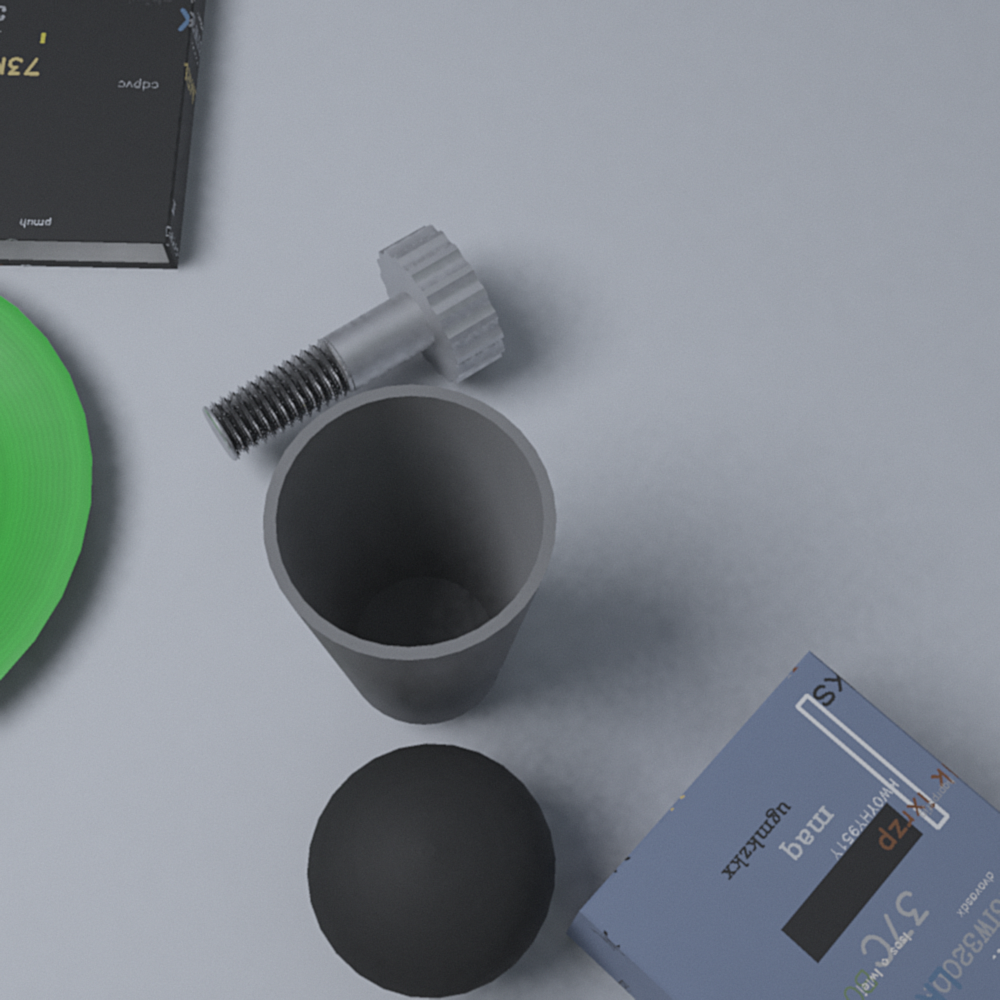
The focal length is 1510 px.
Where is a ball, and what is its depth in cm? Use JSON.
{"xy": [431, 870], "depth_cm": 37.5}
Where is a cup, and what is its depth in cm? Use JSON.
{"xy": [412, 543], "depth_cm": 44.5}
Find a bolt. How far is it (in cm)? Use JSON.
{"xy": [374, 342], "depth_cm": 46.4}
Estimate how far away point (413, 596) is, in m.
0.465
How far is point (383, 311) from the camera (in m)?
0.468
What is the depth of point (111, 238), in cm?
49.3
